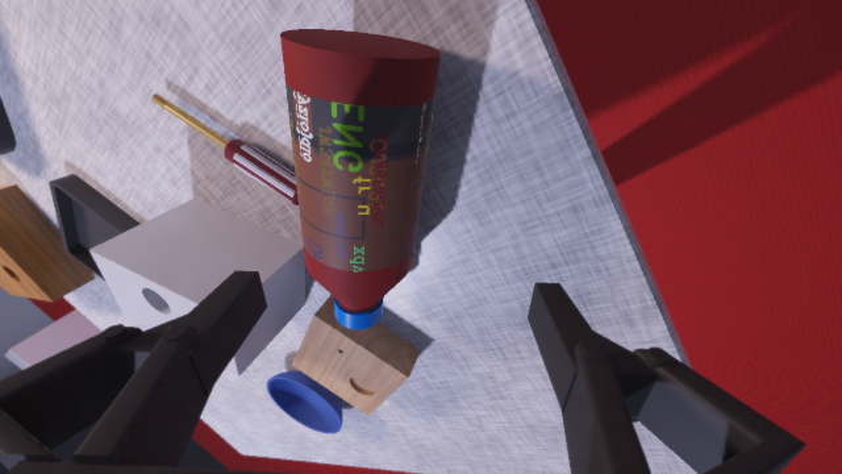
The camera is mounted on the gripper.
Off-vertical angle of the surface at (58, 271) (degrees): 0
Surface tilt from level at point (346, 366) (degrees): 0
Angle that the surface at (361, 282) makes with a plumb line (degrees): 61
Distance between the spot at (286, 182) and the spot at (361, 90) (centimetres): 11.2
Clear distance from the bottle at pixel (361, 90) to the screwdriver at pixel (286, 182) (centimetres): 2.2
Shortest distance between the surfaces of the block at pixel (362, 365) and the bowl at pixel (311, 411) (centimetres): 2.3
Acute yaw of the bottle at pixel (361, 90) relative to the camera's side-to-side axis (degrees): 83
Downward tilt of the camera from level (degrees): 51
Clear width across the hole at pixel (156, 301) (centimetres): 2.2
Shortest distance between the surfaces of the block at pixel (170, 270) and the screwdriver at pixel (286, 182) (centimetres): 4.3
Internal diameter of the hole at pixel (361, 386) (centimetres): 2.3
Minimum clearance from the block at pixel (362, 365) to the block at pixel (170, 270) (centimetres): 1.7
